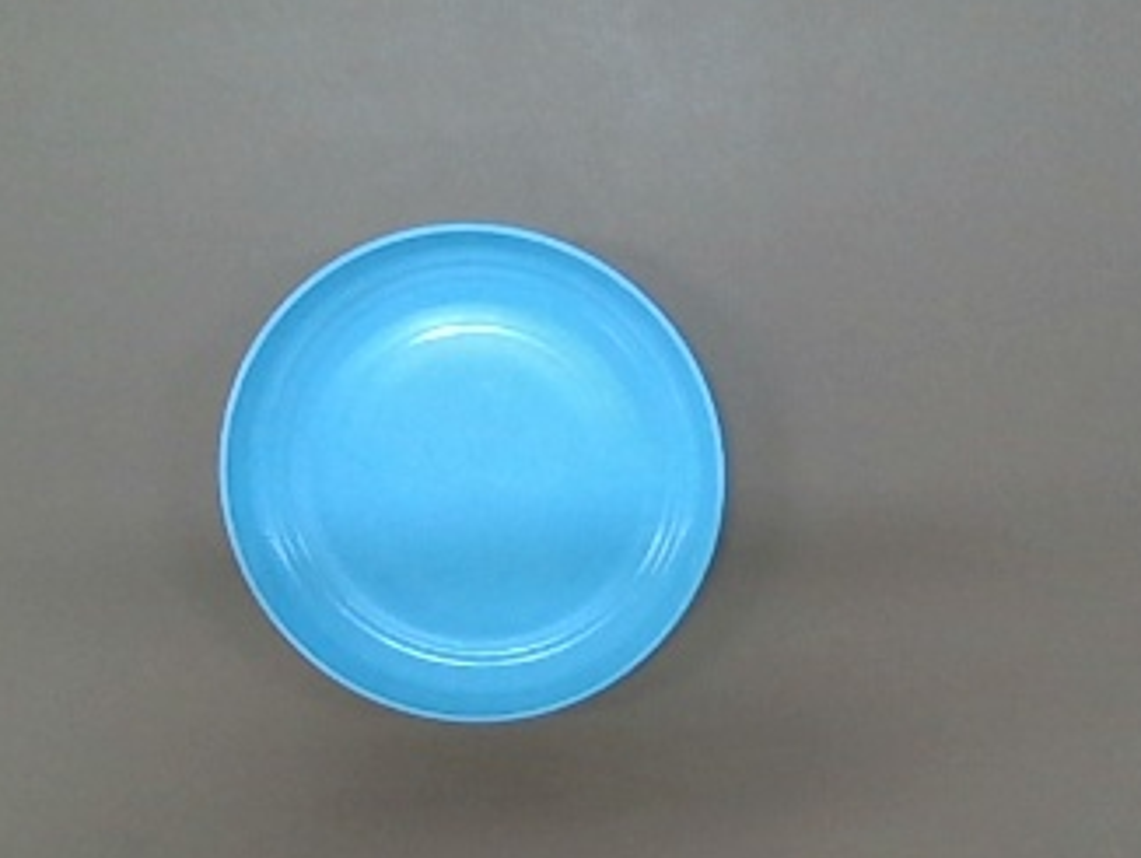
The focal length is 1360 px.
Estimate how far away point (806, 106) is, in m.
0.523
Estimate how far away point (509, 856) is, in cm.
58.8
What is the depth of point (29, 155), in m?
0.525
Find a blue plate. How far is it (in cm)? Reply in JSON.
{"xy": [474, 446], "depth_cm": 54.4}
